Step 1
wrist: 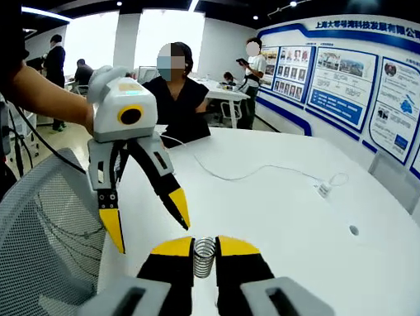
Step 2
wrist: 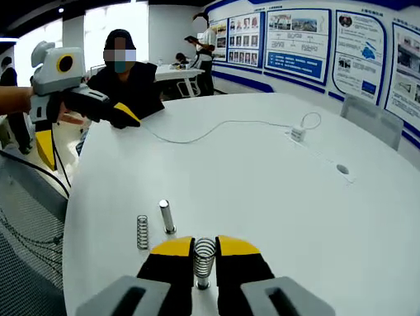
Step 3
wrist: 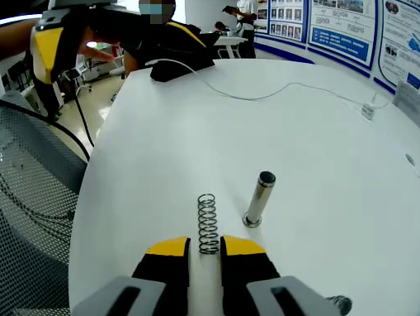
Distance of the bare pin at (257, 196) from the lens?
0.11 metres
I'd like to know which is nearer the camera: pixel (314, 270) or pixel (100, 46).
pixel (314, 270)
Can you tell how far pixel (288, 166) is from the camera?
0.19 metres
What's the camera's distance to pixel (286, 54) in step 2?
2.07 metres
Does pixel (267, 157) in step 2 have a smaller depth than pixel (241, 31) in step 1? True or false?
true
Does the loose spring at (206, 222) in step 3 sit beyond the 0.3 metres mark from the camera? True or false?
false
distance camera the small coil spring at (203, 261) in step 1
0.11 metres
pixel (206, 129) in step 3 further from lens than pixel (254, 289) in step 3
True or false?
true
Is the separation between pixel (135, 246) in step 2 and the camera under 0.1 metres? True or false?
false
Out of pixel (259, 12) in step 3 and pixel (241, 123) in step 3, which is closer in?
pixel (241, 123) in step 3
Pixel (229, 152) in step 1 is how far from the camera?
0.63 metres
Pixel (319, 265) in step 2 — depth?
0.17 metres
